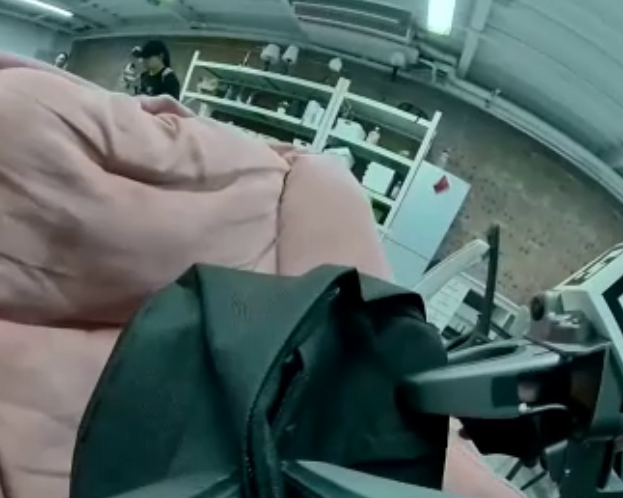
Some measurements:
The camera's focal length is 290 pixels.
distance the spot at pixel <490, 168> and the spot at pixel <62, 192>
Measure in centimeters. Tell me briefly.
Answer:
Around 404 cm, point to point.
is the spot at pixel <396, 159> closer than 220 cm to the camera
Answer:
no
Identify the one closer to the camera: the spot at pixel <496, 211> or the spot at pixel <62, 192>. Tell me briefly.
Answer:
The spot at pixel <62, 192> is closest.
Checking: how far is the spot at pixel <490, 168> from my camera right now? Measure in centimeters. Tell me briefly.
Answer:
Around 335 cm.
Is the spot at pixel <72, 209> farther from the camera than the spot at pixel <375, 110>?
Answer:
no
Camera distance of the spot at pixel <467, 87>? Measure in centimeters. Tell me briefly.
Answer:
The depth is 306 cm.
